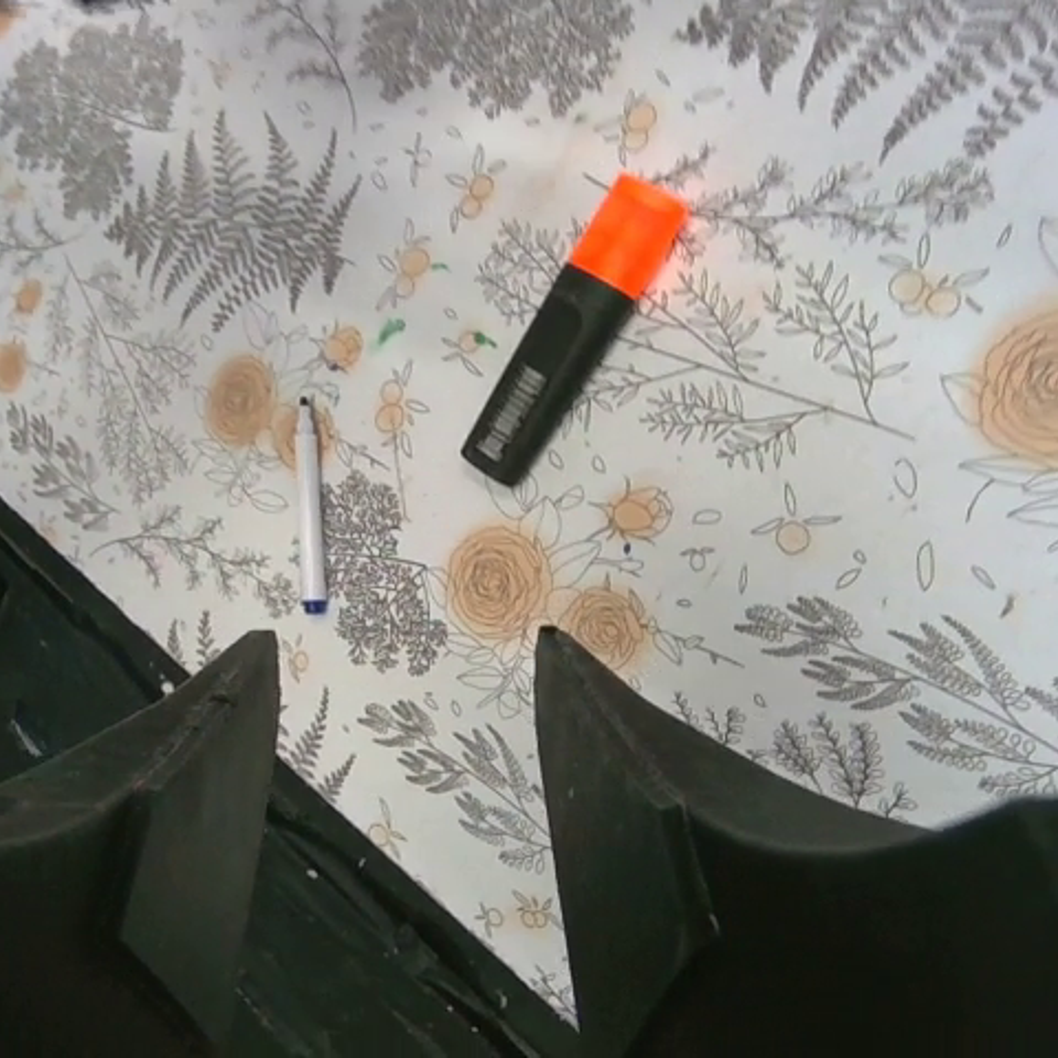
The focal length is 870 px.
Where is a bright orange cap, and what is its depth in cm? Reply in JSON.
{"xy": [631, 232], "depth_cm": 27.0}
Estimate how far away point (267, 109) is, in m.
0.381
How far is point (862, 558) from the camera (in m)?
0.242
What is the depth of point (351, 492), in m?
0.338
